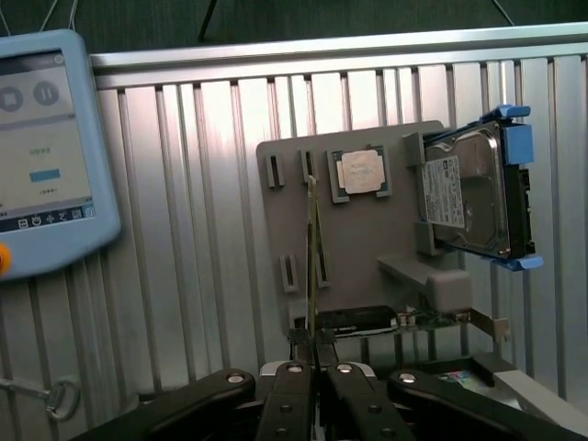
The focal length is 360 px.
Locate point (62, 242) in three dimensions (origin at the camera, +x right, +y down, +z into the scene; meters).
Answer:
(-0.226, 0.017, 0.350)

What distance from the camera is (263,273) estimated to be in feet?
1.325

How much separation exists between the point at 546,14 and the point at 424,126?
53.65 inches

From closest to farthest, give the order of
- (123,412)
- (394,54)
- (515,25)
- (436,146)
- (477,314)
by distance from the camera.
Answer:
1. (477,314)
2. (436,146)
3. (123,412)
4. (394,54)
5. (515,25)

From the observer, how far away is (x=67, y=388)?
15.54 inches

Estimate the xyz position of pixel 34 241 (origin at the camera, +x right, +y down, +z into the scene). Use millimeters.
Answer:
(-251, 16, 348)

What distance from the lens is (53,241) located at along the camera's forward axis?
34.9 cm

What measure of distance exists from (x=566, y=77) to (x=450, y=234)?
26.4 cm

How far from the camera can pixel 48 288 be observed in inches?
15.37

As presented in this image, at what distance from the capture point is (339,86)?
0.396 metres

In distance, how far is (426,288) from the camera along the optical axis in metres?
0.282

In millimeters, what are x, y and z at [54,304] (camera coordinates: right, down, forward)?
(-261, 87, 392)

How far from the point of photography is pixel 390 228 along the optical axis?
399 mm

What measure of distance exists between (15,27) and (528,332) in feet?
5.278

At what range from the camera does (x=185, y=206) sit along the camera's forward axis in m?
0.394

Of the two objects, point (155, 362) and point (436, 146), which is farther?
point (155, 362)

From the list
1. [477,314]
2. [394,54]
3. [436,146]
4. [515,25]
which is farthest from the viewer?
[515,25]

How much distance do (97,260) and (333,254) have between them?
0.846 feet

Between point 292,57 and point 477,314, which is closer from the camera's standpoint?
point 477,314

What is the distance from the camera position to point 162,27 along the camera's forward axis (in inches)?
47.10

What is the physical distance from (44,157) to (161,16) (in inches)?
42.23

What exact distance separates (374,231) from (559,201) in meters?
0.230
